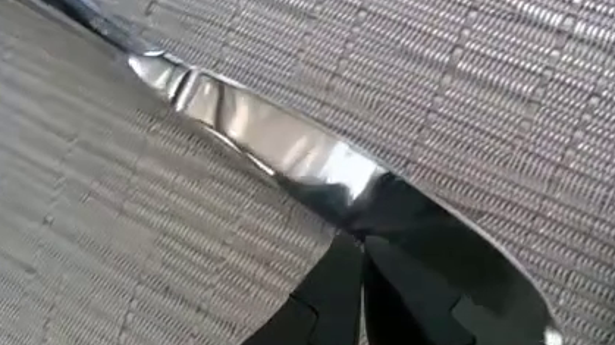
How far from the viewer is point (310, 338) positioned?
0.06 meters

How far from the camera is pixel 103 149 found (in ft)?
0.45

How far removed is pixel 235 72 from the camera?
0.411 ft

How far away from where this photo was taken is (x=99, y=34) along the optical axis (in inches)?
5.36

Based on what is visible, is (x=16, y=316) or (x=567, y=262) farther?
(x=16, y=316)

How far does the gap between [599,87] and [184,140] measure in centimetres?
10.0

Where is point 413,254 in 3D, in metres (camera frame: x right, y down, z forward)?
(0.025, 0.019, 0.110)

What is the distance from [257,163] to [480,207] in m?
0.06

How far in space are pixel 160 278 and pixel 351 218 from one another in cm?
5.8

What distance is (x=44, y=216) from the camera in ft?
0.48

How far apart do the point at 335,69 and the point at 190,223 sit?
0.185ft

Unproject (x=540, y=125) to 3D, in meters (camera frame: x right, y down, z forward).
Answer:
(0.052, -0.010, 0.104)

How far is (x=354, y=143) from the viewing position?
0.12m

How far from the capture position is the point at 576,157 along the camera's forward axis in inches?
4.00

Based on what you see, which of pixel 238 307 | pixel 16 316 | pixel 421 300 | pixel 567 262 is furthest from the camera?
pixel 16 316

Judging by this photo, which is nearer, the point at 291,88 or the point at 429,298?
the point at 429,298

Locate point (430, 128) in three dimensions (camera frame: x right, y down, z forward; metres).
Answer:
(0.029, -0.010, 0.111)

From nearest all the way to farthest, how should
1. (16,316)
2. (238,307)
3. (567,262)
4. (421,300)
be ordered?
(421,300) < (567,262) < (238,307) < (16,316)

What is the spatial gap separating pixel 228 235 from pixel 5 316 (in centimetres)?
8.2

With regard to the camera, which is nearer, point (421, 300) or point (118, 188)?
point (421, 300)

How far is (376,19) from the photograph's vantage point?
4.49 inches

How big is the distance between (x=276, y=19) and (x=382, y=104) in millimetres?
35

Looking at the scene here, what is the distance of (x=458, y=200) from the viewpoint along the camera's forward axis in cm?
10.9
